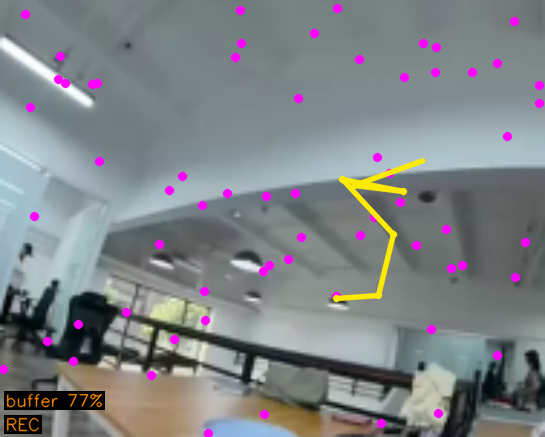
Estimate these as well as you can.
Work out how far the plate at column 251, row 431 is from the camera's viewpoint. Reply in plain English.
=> Seen from the camera, the plate at column 251, row 431 lies at a depth of 0.70m.
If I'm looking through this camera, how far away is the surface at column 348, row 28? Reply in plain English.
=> The surface at column 348, row 28 appears at a camera distance of 2.71m.
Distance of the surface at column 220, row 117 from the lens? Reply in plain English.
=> The range from the camera to the surface at column 220, row 117 is 3.72m.
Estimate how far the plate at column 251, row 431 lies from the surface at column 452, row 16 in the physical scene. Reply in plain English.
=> The 3D distance between the surface at column 452, row 16 and the plate at column 251, row 431 comes to 3.20m.
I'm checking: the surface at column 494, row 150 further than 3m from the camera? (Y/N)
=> N
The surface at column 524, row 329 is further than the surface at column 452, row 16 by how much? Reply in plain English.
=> Measured from the camera, the surface at column 524, row 329 sits behind the surface at column 452, row 16 by 1.94m.
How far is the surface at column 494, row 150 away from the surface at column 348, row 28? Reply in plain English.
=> Taking depth into account, the surface at column 494, row 150 and the surface at column 348, row 28 are 2.01m apart.
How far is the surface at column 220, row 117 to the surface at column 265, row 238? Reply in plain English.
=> Measured in 3D, the distance from the surface at column 220, row 117 to the surface at column 265, row 238 is 3.06m.
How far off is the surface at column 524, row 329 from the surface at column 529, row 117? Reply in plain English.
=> distance from the surface at column 529, row 117 to the surface at column 524, row 329 is roughly 5.07m
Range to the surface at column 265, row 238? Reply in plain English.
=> Judging by eye, the surface at column 265, row 238 is 6.28m from the camera.
